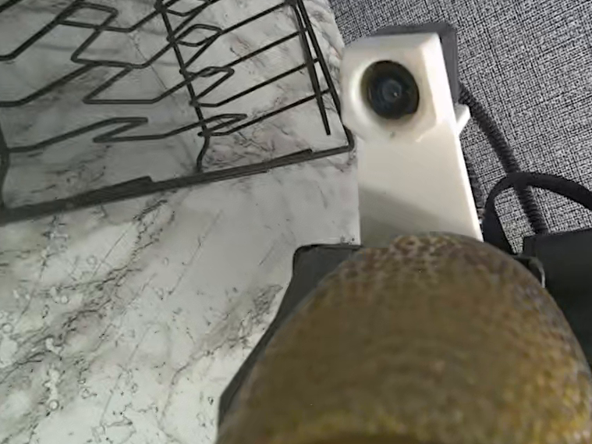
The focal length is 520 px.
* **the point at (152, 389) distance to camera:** 0.38 m
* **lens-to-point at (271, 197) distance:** 0.52 m
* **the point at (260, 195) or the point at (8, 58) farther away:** the point at (260, 195)
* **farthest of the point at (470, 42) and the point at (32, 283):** the point at (470, 42)
